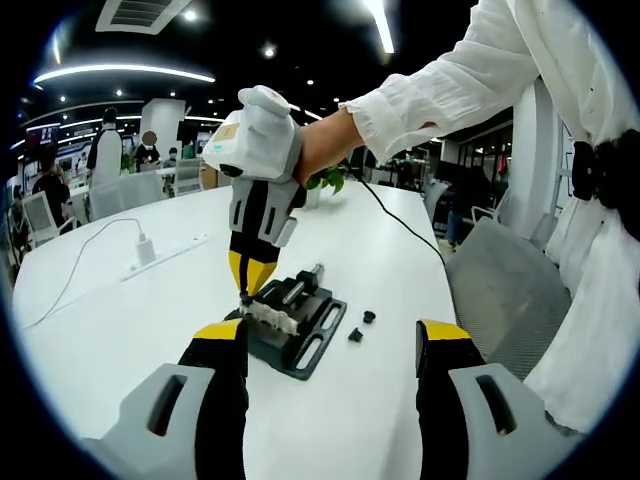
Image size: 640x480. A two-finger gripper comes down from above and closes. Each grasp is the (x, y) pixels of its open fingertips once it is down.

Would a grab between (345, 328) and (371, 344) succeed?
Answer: Yes

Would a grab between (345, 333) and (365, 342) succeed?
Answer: Yes

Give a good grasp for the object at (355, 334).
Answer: [[345, 331], [366, 345]]

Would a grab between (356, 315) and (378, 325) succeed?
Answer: Yes

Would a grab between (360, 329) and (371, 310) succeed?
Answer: Yes

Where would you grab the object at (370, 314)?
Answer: [[355, 316], [381, 323]]

